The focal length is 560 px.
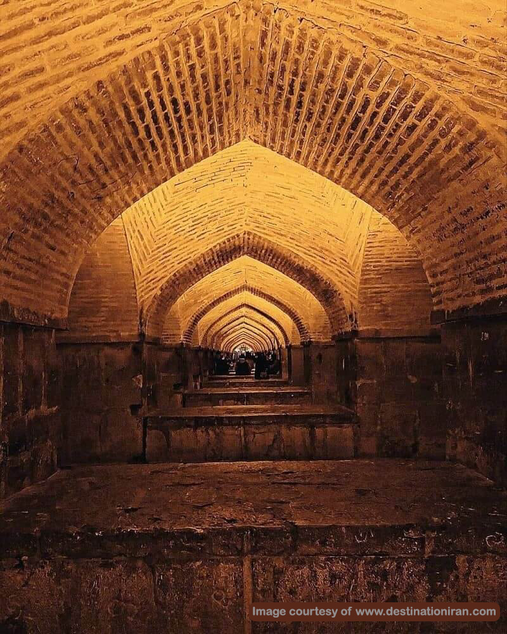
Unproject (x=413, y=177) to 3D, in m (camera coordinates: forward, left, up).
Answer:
(3.94, -1.12, 0.98)

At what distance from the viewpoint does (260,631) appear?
2.82m

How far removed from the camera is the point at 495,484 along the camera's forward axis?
3.64 meters

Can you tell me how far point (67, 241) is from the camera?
4.24 m

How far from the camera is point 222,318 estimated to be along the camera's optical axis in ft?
58.7

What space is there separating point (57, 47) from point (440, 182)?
2480 millimetres

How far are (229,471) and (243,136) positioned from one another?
263cm

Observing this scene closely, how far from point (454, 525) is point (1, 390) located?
278 centimetres

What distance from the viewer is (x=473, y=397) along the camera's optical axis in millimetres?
4055

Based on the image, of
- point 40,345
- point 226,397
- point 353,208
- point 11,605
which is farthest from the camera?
point 226,397

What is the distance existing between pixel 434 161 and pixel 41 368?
10.4ft

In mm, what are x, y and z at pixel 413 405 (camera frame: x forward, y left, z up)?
(7332, -2095, -1157)

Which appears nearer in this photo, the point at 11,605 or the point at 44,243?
the point at 11,605

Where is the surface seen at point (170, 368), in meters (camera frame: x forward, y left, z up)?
(11.09, 1.64, -1.02)

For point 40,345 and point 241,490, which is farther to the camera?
point 40,345

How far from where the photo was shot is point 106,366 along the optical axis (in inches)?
290

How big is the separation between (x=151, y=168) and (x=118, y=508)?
2.42 m

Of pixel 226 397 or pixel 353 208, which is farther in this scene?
pixel 226 397

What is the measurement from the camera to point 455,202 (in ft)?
12.4

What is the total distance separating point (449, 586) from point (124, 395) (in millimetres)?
5308

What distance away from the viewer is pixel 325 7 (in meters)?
3.07

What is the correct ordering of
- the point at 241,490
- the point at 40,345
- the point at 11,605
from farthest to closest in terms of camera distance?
the point at 40,345 > the point at 241,490 > the point at 11,605

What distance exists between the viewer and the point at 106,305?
729 centimetres
